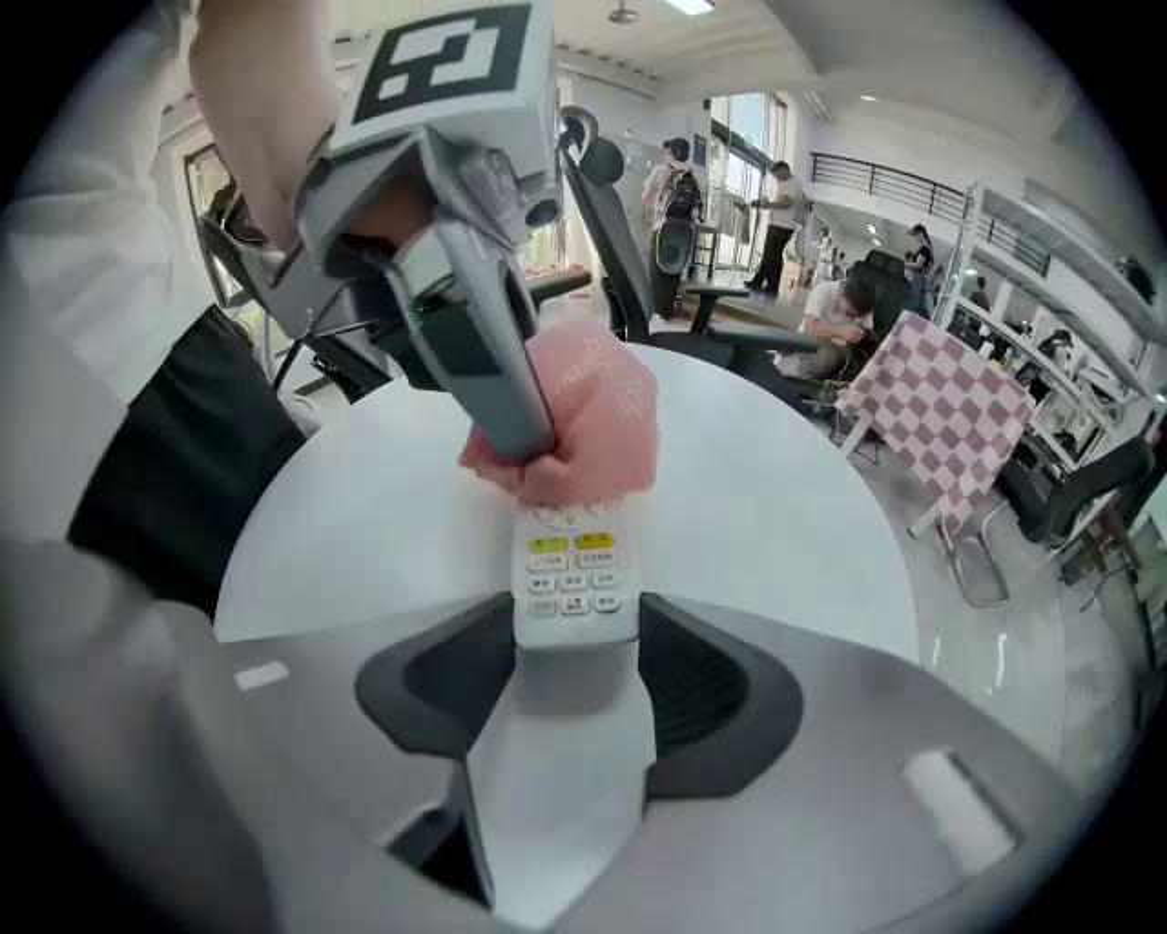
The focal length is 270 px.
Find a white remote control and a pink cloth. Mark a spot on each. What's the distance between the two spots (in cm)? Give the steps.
White remote control: at (573, 562), depth ≈ 10.2 cm
Pink cloth: at (597, 391), depth ≈ 11.3 cm
Gap in the image plane ≈ 7.0 cm
Depth gap = 11.3 - 10.2 = 1.1 cm
Straight-line distance = sqrt(gap in the image plane^2 + depth gap^2) = sqrt(7.0^2 + 1.1^2) = 7.1 cm
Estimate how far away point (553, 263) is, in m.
2.863
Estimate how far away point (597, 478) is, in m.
0.122
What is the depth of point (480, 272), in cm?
7.7
